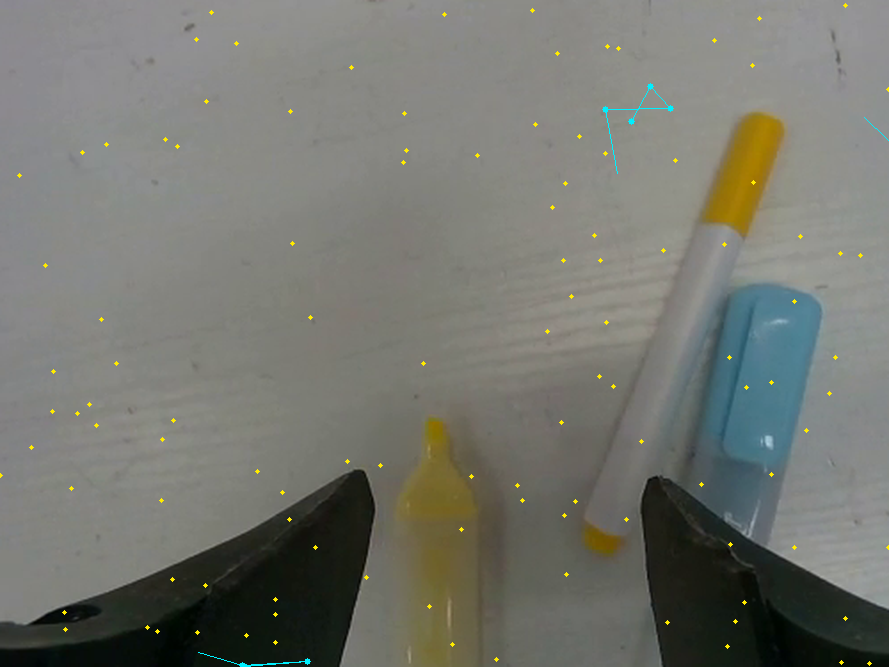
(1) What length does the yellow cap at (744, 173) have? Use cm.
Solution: 2.9 centimeters
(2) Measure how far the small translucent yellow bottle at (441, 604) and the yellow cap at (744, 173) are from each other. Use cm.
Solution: 14.0 centimeters
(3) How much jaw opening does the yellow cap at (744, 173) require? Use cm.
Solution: 1.2 centimeters
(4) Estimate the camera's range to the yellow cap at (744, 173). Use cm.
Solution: 18.1 centimeters
